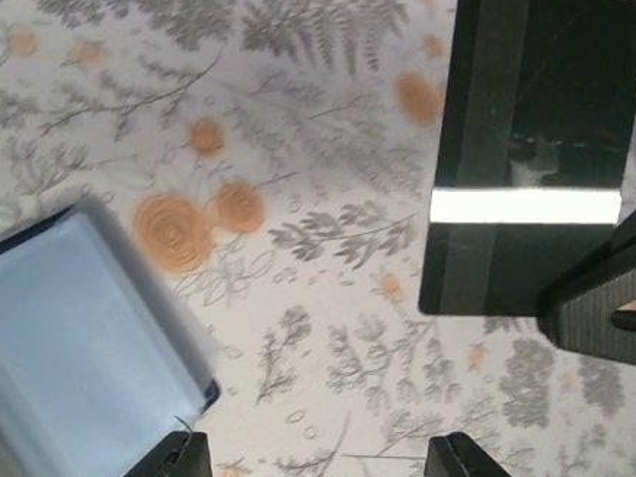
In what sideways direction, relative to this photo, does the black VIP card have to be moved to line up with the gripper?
left
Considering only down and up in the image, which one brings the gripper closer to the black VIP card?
up
